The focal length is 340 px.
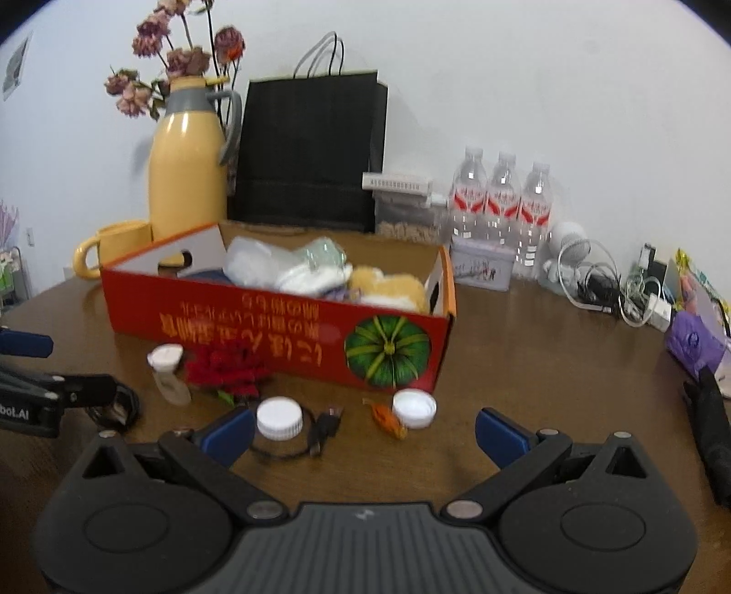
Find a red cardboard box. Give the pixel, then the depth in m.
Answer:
[274,328], 0.242 m

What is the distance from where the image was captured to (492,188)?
540 millimetres

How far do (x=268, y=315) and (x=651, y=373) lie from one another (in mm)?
441

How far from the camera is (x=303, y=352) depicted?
0.248m

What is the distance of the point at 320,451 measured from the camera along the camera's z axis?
0.636 feet

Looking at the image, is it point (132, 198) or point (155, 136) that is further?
point (132, 198)

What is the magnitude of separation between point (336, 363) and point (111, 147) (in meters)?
1.041

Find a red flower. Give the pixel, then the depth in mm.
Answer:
(225, 371), 217 mm

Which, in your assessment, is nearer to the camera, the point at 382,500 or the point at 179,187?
the point at 382,500

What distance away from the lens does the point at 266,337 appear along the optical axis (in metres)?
0.248

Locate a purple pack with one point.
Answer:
(693, 342)

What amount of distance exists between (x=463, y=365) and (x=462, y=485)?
14.0 cm

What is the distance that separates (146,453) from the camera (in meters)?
0.073

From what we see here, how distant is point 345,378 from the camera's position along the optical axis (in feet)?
0.826

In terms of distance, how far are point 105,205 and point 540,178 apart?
3.852 feet

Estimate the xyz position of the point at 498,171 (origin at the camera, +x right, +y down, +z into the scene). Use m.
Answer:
(0.241, -0.288, 0.540)

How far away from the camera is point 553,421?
0.767ft

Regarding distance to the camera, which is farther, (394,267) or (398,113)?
(398,113)

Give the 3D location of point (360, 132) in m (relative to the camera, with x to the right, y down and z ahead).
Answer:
(-0.010, -0.313, 0.477)

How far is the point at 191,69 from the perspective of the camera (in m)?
0.398
